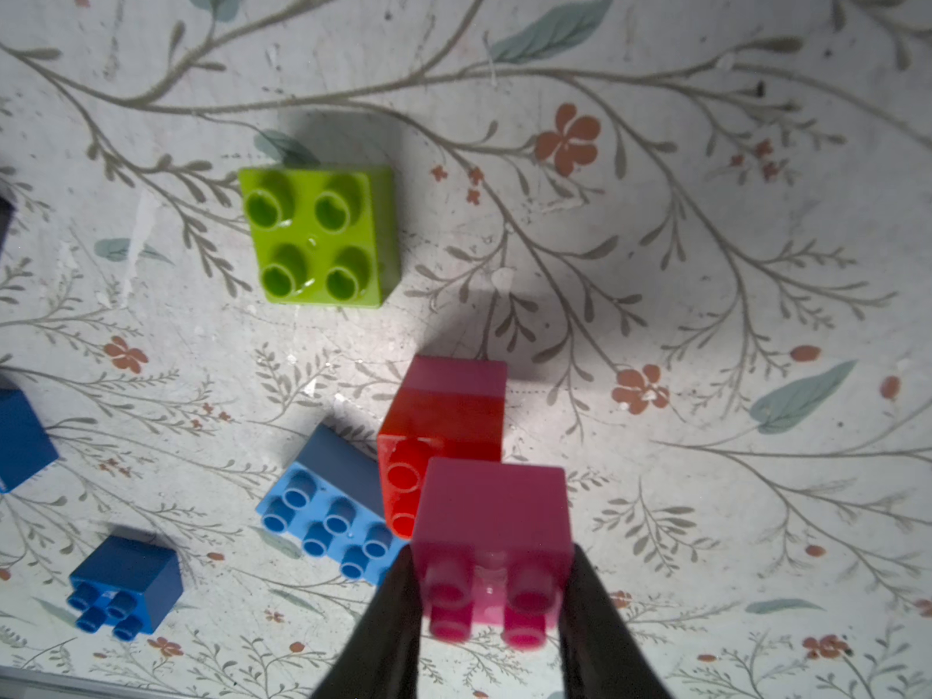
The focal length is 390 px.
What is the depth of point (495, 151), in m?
0.104
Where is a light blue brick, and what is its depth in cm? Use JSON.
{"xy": [323, 505], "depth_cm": 13.7}
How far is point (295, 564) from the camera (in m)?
0.183
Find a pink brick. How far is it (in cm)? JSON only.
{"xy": [490, 544], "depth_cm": 7.5}
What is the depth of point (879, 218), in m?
0.104
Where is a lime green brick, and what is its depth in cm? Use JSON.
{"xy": [320, 214], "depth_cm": 9.1}
